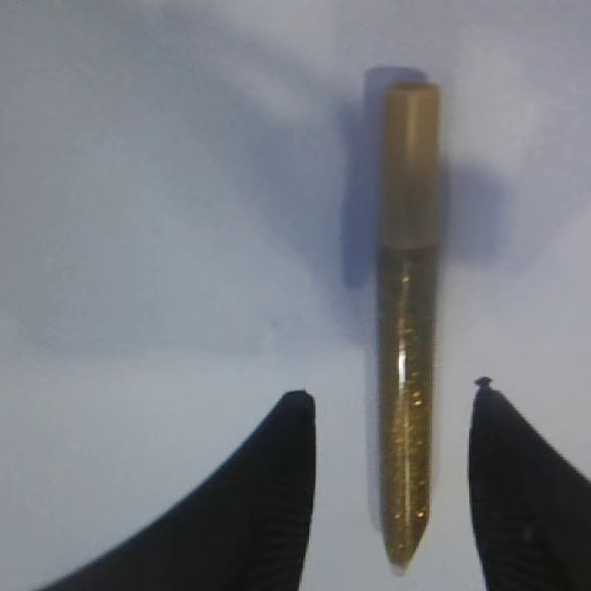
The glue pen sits 25 mm from the gripper's fingertips.
